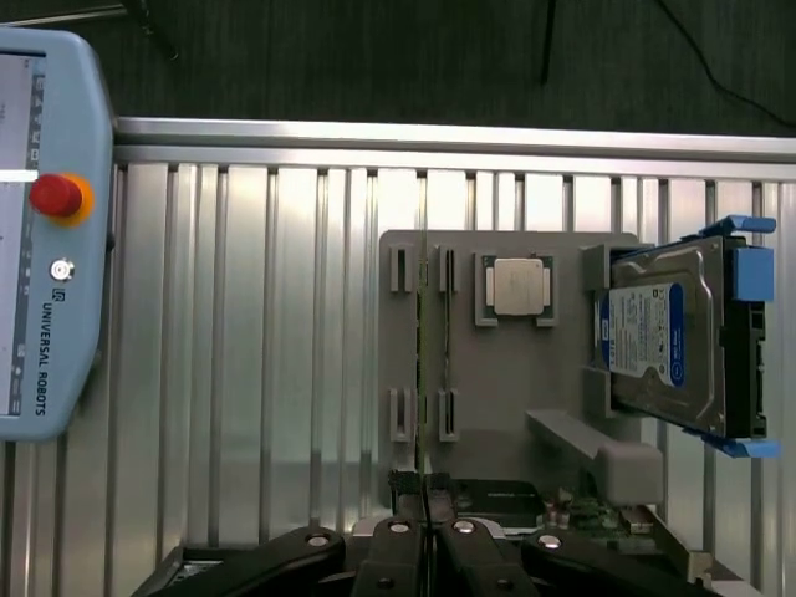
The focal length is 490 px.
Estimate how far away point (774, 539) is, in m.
0.396
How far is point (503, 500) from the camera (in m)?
0.327
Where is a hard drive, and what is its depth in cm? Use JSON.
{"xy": [680, 332], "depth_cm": 27.1}
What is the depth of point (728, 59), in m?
1.313
